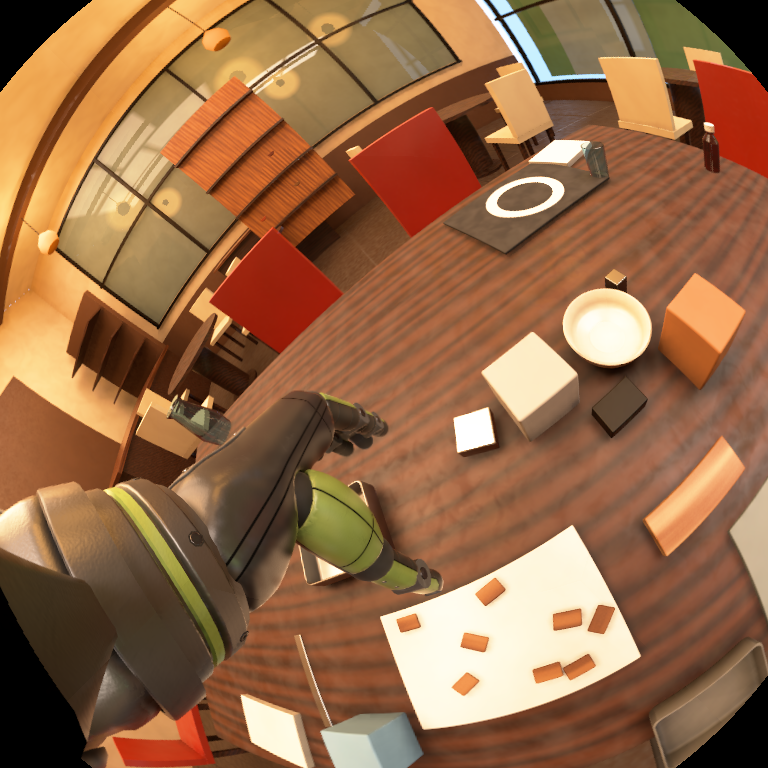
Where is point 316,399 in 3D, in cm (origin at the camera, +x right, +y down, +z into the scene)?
(-3.1, 0.7, 13.3)

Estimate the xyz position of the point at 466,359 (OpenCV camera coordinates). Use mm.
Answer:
(125, -37, 427)

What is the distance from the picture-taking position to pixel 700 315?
0.530 ft

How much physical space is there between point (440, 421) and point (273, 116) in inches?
144.17

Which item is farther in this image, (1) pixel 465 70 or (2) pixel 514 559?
(1) pixel 465 70

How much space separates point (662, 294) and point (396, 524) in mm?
500

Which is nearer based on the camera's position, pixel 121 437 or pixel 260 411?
pixel 260 411

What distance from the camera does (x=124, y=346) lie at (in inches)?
125.09

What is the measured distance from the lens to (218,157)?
217.3 centimetres

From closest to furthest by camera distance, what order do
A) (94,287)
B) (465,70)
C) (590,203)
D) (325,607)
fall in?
1. (325,607)
2. (590,203)
3. (465,70)
4. (94,287)

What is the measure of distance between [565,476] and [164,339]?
18.924 ft

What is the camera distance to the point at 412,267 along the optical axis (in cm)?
64.3

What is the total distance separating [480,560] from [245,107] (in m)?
3.940

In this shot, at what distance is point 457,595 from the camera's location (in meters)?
0.258

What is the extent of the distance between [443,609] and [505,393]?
0.256m

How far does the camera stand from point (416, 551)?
325mm

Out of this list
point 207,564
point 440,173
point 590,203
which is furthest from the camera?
point 440,173

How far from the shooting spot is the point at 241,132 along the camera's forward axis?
2.070 metres

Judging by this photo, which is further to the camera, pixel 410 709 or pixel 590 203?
pixel 590 203

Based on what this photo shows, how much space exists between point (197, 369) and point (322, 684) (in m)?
2.902

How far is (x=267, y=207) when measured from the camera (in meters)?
2.794

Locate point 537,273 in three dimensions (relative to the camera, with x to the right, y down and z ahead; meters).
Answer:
(0.258, -0.186, 0.417)

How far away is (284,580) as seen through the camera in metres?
0.416
